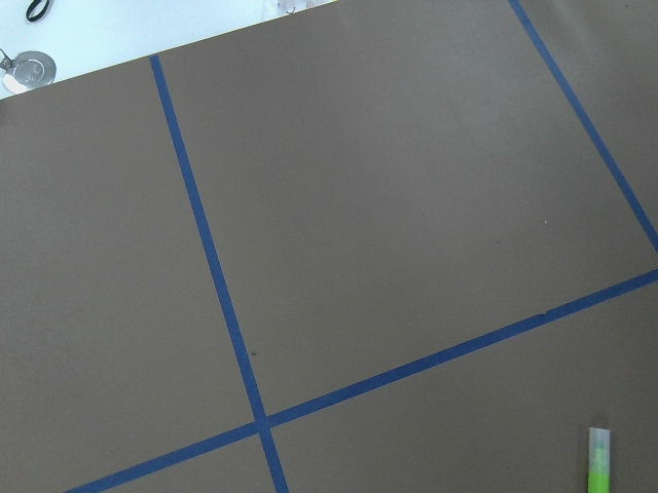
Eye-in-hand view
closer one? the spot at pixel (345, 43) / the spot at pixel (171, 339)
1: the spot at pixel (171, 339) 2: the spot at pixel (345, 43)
1
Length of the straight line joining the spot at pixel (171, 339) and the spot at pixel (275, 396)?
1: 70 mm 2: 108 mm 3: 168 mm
2
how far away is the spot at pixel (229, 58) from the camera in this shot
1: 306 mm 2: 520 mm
2
